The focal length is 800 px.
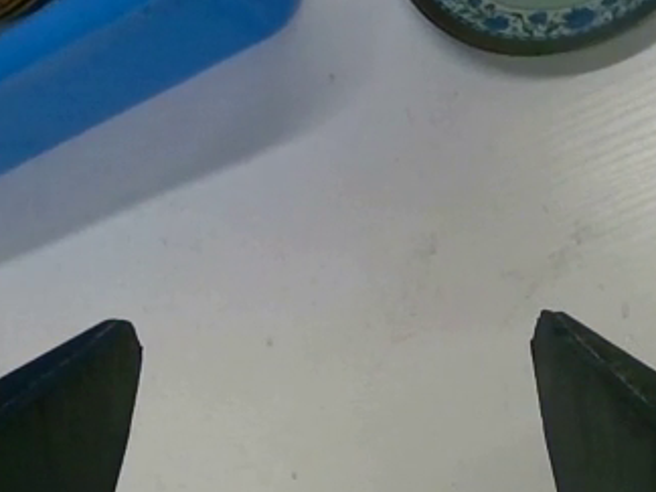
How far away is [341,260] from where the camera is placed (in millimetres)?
369

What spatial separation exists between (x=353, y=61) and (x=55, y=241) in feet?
0.669

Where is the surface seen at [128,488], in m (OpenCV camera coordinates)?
(-0.103, 0.126, 0.421)

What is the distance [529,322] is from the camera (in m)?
0.325

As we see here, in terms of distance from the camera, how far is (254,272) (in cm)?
39.2

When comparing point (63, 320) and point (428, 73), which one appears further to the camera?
point (63, 320)

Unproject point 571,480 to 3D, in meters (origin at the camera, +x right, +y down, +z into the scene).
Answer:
(0.038, 0.036, 0.122)

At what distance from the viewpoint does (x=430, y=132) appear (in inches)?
13.91

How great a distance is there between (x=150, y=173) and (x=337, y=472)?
18.4cm

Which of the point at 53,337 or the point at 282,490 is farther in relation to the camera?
the point at 53,337

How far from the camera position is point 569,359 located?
12.1cm

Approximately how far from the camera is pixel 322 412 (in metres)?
0.369

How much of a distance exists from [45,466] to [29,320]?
381mm

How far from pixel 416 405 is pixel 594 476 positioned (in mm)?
240

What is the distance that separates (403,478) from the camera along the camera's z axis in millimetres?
347

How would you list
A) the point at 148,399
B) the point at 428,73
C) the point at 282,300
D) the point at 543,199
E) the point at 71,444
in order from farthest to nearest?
the point at 148,399
the point at 282,300
the point at 428,73
the point at 543,199
the point at 71,444

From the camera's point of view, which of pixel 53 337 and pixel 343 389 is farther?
pixel 53 337

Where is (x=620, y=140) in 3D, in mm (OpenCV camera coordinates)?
(117, -42, 313)

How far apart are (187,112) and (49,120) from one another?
2.76 inches

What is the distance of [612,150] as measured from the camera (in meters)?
0.314

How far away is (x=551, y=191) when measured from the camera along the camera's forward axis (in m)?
0.325

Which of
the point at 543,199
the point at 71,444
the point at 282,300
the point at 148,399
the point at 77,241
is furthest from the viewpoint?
the point at 77,241

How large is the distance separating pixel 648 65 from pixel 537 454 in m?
0.161
